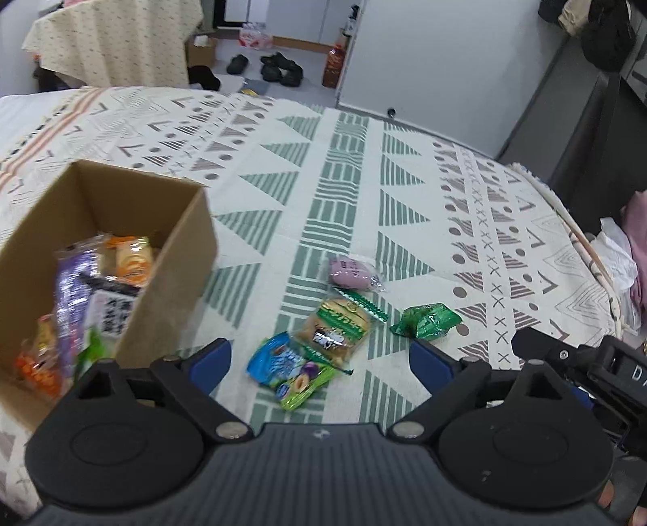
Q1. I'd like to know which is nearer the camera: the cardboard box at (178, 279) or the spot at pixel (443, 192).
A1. cardboard box at (178, 279)

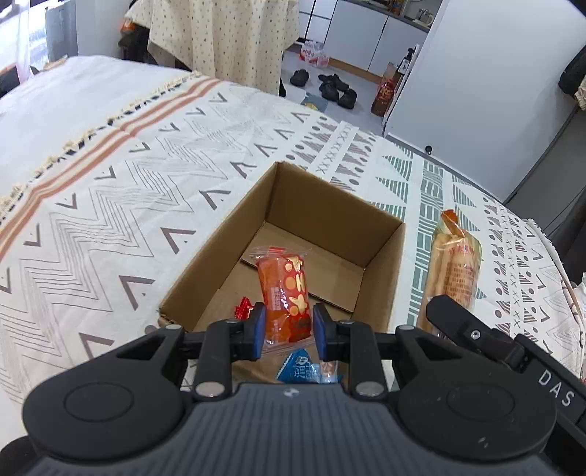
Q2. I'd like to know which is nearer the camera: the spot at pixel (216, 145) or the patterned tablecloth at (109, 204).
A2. patterned tablecloth at (109, 204)

